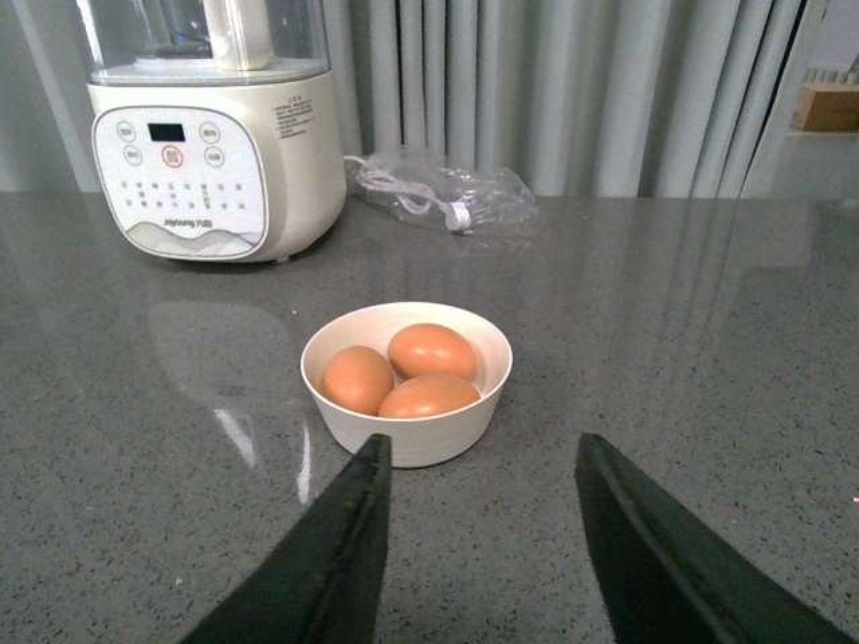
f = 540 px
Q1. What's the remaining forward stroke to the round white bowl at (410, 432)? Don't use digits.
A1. twelve centimetres

